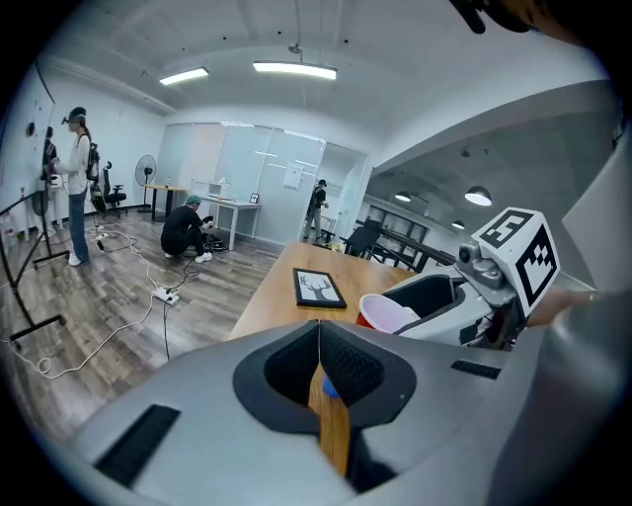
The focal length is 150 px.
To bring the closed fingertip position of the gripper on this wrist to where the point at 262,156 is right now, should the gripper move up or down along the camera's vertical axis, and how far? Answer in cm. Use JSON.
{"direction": "up", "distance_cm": 200.1}

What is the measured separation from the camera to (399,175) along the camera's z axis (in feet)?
14.322

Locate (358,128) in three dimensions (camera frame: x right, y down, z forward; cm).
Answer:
(88.3, -252.7, 254.6)

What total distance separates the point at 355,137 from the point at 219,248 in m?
3.323

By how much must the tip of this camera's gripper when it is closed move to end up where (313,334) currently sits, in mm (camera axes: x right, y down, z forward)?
(-10, 5, -15)

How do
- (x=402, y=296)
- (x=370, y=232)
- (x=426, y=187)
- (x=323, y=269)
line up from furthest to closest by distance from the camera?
(x=426, y=187) → (x=370, y=232) → (x=323, y=269) → (x=402, y=296)

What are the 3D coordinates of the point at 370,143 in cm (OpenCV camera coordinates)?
(114.1, -224.0, 265.1)

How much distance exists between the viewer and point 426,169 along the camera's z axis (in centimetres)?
332.3

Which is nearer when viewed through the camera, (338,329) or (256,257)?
(338,329)

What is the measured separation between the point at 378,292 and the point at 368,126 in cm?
348.4

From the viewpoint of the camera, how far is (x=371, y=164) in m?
2.800

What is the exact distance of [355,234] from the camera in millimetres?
2308

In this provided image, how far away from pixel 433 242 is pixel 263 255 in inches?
234.52

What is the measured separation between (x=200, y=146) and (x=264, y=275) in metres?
3.411

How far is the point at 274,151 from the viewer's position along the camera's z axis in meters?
2.696

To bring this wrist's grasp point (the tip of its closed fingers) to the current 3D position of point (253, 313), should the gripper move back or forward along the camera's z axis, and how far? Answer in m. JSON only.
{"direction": "forward", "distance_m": 0.213}

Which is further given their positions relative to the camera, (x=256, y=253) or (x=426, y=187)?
(x=426, y=187)

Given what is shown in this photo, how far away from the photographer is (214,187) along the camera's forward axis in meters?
2.213

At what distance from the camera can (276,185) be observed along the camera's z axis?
2895mm

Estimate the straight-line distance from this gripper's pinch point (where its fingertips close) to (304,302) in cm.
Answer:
30.8

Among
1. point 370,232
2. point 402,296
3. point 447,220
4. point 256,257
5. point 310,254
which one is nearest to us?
point 402,296

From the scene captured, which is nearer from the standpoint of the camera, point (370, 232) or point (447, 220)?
point (370, 232)

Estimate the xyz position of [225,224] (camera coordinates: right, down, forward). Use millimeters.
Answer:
(-2068, -577, 3074)

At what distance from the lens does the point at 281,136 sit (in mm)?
2616

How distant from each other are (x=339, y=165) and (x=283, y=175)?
133.0 cm

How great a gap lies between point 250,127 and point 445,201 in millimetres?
6350

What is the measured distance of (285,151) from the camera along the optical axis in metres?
2.712
